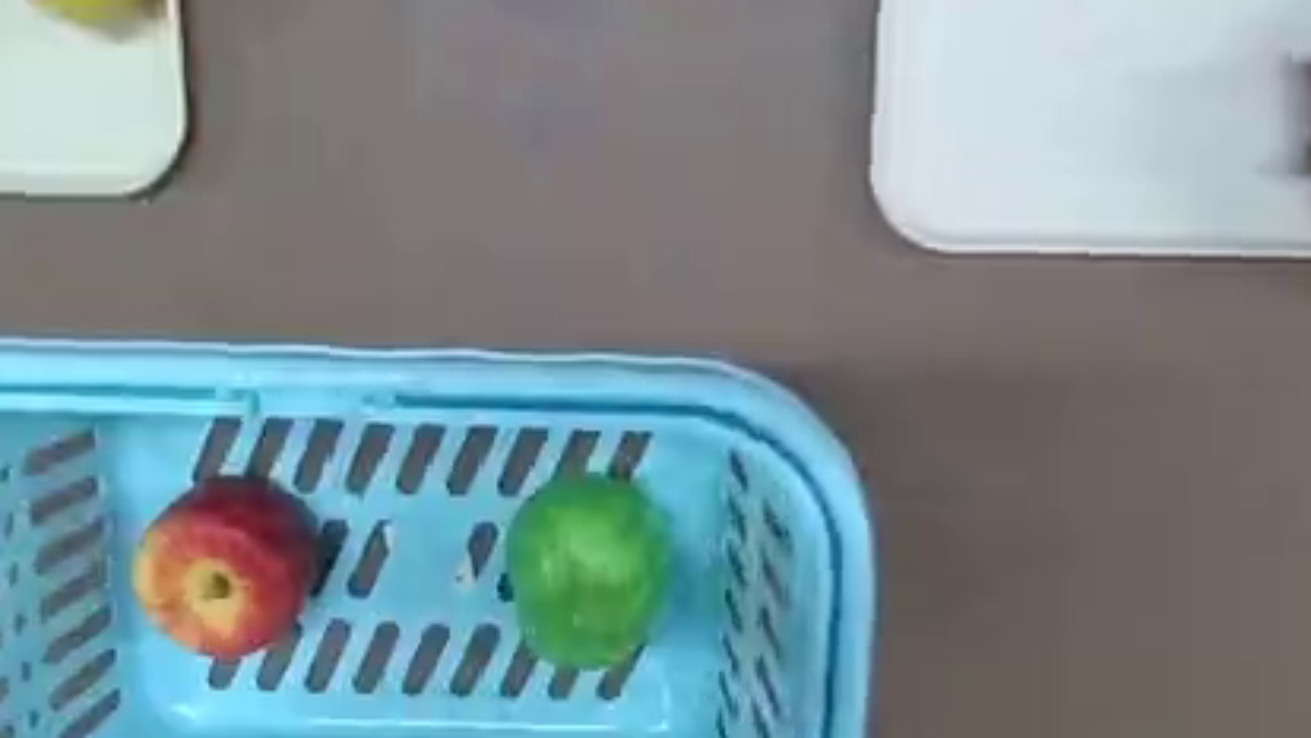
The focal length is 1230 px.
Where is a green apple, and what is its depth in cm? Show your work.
Location: (587, 568)
Edge pixels: (587, 473), (587, 669)
Size in pixels = 669 − 473 = 196 px
Physical size ≈ 7.6 cm
Depth = focal length × physical size ÷ size in pixels = 1230 × 7.6 ÷ 196 = 47.7 cm
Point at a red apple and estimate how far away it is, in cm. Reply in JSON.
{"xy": [229, 568], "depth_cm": 47.1}
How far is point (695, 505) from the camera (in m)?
0.523
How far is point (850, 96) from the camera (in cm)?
48.0
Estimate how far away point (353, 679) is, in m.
0.548
